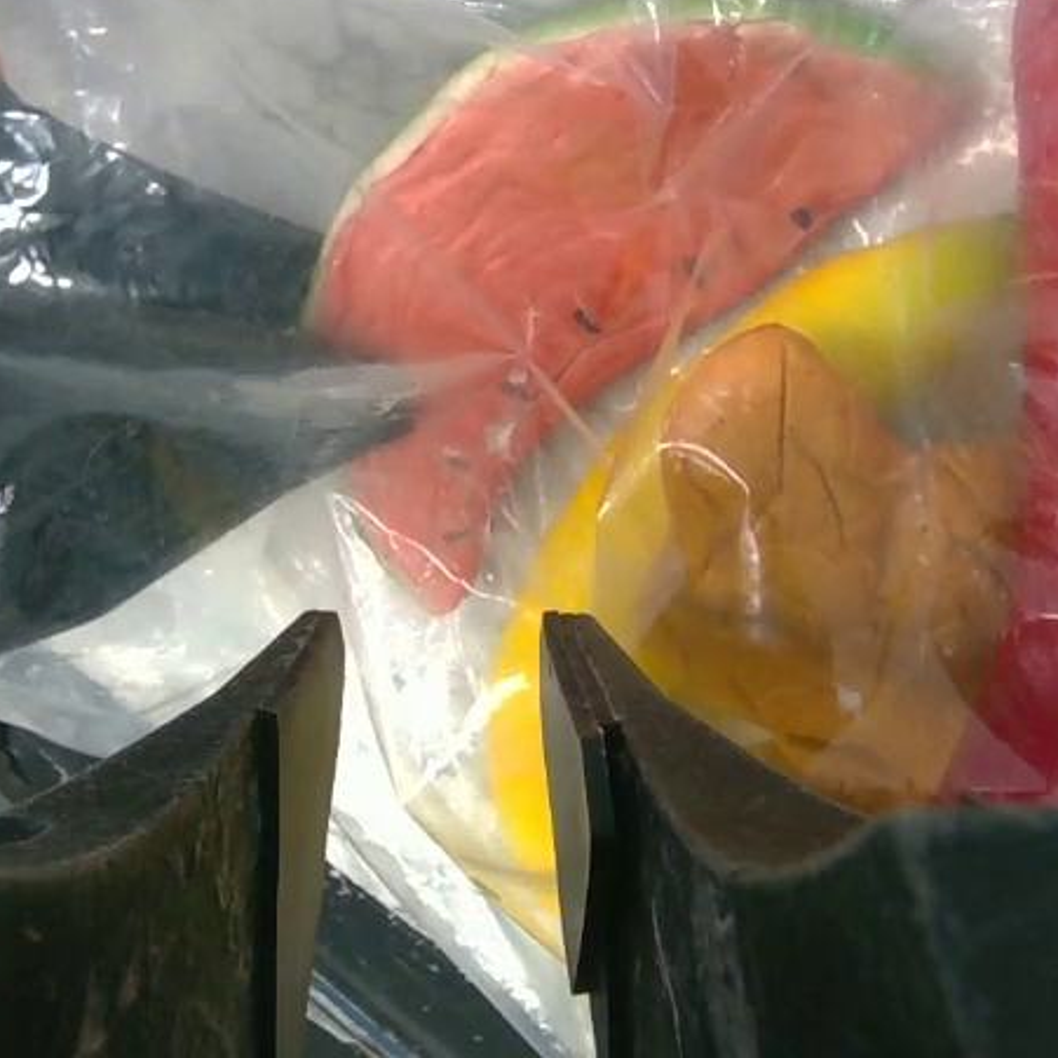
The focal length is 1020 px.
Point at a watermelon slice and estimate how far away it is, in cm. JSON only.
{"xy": [618, 177], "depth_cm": 16.8}
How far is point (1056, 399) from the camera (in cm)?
14.4
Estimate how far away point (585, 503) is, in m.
0.182
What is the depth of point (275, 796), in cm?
9.8
